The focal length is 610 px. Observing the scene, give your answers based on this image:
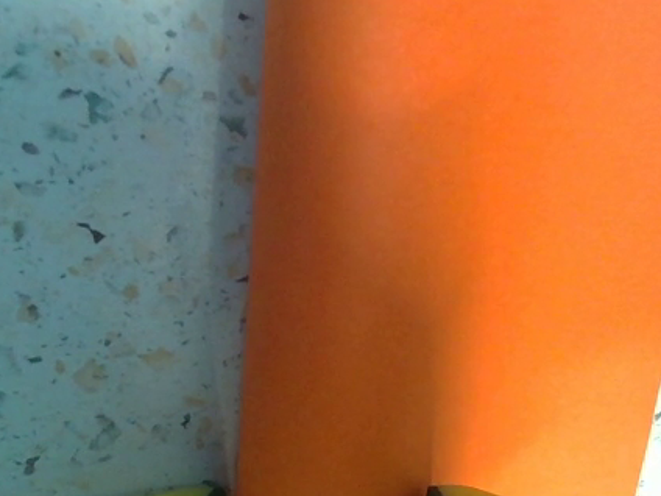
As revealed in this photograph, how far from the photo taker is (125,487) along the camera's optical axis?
83 millimetres

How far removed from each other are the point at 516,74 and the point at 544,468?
7.1cm

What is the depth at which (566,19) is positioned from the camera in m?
0.095

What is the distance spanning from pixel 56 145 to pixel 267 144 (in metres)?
0.025

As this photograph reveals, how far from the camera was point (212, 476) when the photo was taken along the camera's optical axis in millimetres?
88

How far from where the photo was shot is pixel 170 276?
0.081 m

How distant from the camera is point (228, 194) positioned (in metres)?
0.082

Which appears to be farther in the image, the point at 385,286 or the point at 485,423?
the point at 485,423

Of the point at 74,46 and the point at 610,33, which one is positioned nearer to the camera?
the point at 74,46

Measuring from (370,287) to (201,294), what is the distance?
2.3 centimetres

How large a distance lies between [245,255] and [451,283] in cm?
3.1

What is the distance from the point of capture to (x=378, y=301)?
82 mm

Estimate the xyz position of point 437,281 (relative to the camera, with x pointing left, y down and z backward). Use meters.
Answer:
(-0.016, 0.005, -0.089)

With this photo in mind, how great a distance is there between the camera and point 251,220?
3.23 inches

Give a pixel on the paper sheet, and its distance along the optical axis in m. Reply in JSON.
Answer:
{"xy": [487, 230], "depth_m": 0.095}

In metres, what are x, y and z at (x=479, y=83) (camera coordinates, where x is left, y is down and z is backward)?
(-0.021, -0.023, -0.089)

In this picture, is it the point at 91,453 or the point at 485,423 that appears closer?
the point at 91,453

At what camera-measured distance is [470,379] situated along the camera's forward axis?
0.324 feet
